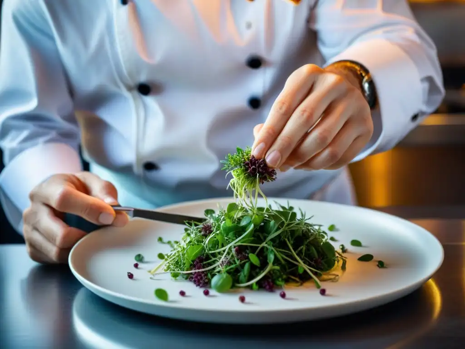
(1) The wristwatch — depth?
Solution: Approximately 79.1 centimetres.
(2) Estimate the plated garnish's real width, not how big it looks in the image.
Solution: Approximately 13.6 centimetres.
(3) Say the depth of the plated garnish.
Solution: Approximately 65.7 centimetres.
